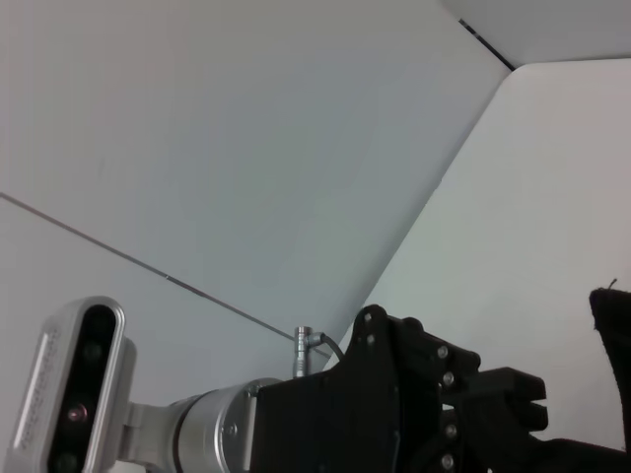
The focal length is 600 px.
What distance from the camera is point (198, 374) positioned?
0.65m

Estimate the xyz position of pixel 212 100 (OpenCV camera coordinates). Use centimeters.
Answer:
(-10.8, -13.7, 59.3)

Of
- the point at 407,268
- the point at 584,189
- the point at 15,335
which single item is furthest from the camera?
the point at 407,268

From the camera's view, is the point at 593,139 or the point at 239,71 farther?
the point at 239,71

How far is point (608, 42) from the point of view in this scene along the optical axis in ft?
1.78

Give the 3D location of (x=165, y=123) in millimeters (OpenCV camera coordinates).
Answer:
(-152, -111, 581)

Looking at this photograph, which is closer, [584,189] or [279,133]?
[584,189]

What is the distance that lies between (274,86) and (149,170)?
153 mm

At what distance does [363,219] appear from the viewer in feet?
2.24

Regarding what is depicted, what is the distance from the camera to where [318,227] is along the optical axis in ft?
2.19

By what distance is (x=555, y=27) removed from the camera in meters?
0.57

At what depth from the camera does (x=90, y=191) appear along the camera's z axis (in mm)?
571

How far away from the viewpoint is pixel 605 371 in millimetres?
404

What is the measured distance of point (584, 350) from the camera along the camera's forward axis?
42.5 cm

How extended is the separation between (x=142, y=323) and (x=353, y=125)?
30.7 centimetres

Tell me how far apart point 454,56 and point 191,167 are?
319 millimetres

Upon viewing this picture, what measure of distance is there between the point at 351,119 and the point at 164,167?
20.6 centimetres

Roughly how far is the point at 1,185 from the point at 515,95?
0.52m

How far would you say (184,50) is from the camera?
57.3 cm

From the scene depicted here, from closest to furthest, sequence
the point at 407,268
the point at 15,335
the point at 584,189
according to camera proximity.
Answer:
1. the point at 584,189
2. the point at 15,335
3. the point at 407,268

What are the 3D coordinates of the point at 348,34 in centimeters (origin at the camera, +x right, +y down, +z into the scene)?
(2.8, -21.3, 63.0)

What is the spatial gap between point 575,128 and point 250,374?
0.42 m
